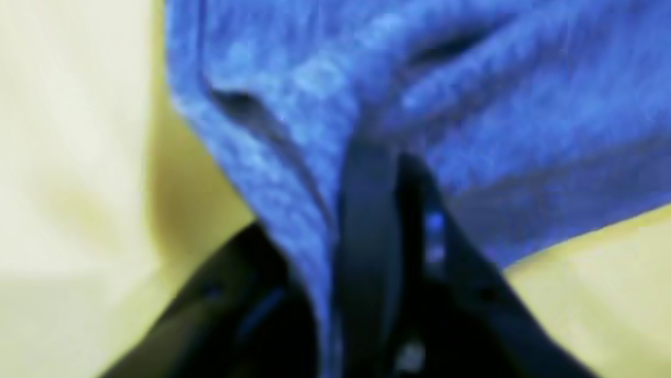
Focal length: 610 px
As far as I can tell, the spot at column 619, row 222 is 172 mm from the camera.
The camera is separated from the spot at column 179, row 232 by 154 mm.
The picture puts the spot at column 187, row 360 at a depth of 74 mm.
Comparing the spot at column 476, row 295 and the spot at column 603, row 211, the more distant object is the spot at column 603, row 211.
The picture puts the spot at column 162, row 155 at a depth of 153 mm.
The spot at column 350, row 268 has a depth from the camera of 97 mm.
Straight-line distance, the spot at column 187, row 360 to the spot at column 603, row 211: 133 mm.
